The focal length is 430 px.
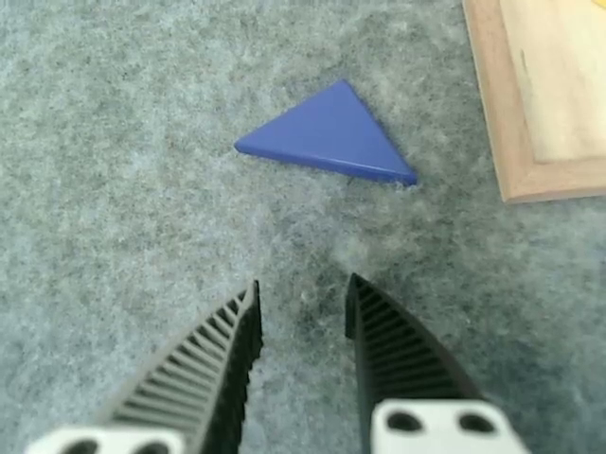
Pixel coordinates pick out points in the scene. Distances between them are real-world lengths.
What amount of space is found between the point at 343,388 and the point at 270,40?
0.141 meters

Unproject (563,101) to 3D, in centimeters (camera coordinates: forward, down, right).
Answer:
(15.2, -4.3, 9.5)

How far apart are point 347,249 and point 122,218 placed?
0.297ft

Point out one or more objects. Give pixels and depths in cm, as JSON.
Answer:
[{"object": "blue triangle", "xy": [327, 137], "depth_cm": 16.1}]

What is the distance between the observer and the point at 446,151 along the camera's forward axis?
160 mm

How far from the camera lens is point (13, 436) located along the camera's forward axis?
159mm

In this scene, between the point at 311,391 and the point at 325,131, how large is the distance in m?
0.093

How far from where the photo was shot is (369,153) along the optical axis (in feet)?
0.513

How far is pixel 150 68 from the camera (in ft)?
0.621

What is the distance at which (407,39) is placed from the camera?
17.4 centimetres

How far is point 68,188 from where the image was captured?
0.592ft

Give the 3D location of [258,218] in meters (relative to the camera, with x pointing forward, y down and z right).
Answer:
(0.164, -0.002, -0.013)

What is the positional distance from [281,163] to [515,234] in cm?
8.8

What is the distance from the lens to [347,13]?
182 mm

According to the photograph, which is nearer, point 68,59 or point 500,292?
point 500,292

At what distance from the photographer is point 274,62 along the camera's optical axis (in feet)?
0.594
